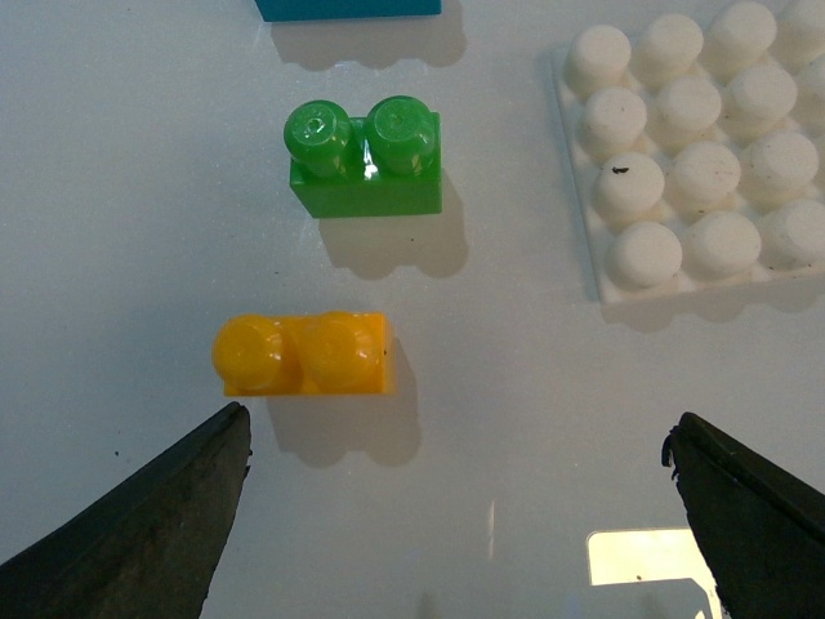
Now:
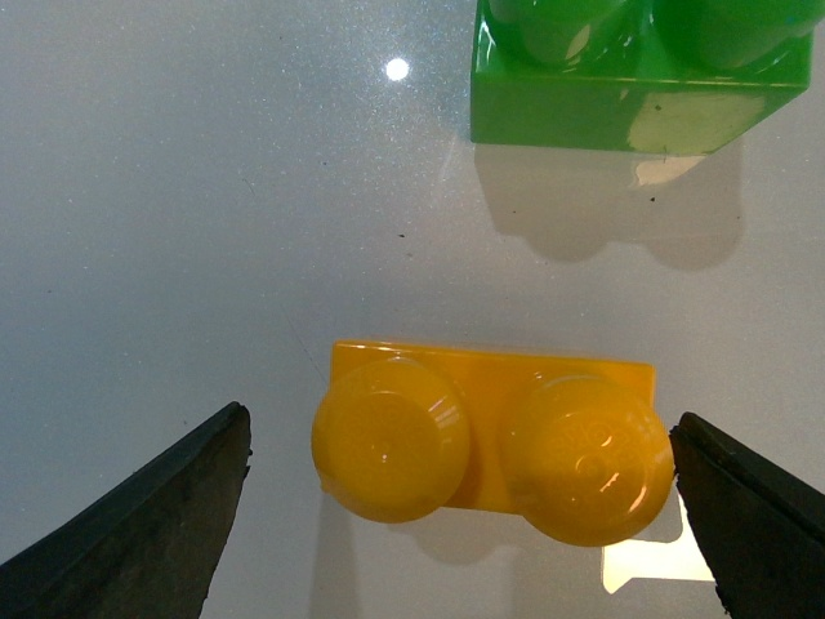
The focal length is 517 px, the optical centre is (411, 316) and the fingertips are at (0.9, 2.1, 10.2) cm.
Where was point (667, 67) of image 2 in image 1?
[378, 174]
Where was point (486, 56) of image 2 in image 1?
[294, 175]
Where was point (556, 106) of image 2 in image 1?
[339, 195]
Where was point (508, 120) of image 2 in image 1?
[320, 206]
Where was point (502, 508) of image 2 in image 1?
[314, 392]
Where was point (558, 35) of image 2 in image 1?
[323, 163]
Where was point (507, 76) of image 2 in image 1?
[307, 185]
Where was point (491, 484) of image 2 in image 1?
[307, 379]
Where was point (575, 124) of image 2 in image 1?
[357, 203]
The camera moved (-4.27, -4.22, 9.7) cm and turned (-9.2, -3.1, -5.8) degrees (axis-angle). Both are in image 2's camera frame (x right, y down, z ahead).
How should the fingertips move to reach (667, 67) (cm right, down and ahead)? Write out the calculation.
Match in image 1: (378, 174)
Lens distortion: small
Without the rotation = (378, 174) rotated by (9.2, 3.1, 5.8) degrees = (425, 79)
Disparity in x = 425 − 667 = -242 px
Pixels from centre = 425 − 411 = 14 px
Depth = (focal length × move right − pixels from centre × move ahead) ÷ disparity = (517 × (-4.27) − 14 × 9.7) ÷ (-242) = (-2207.59 − 135.8) ÷ (-242) = -2343.39 ÷ (-242) = 9.7 cm
Right of the camera = (x − centre x) × depth ÷ focal length = (667 − 411) × 9.7 ÷ 517 = 4.8 cm
Down from the camera = (y − centre y) × depth ÷ focal length = (67 − 316) × 9.7 ÷ 517 = -4.7 cm
From the fingertips = (right, down, depth) − fingertips = (4.8, -4.7, 9.7) − (0.9, 2.1, 10.2) = (3.9, -6.8, -0.5) cm
If I closed now, would that point be between the fingertips? no
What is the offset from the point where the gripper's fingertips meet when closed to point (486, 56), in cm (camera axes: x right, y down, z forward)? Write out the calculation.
Match in image 1: (294, 175)
Lens distortion: small
Without the rotation = (294, 175) rotated by (9.2, 3.1, 5.8) degrees = (337, 72)
Disparity in x = 337 − 486 = -149 px
Pixels from centre = 337 − 411 = -74 px
Depth = (focal length × move right − pixels from centre × move ahead) ÷ disparity = (517 × (-4.27) − (-74) × 9.7) ÷ (-149) = (-2207.59 − (-717.8)) ÷ (-149) = -1489.79 ÷ (-149) = 10.0 cm
Right of the camera = (x − centre x) × depth ÷ focal length = (486 − 411) × 10.0 ÷ 517 = 1.5 cm
Down from the camera = (y − centre y) × depth ÷ focal length = (56 − 316) × 10.0 ÷ 517 = -5.0 cm
From the fingertips = (right, down, depth) − fingertips = (1.5, -5.0, 10.0) − (0.9, 2.1, 10.2) = (0.6, -7.1, -0.2) cm
If I closed now, would that point be between the fingertips? no
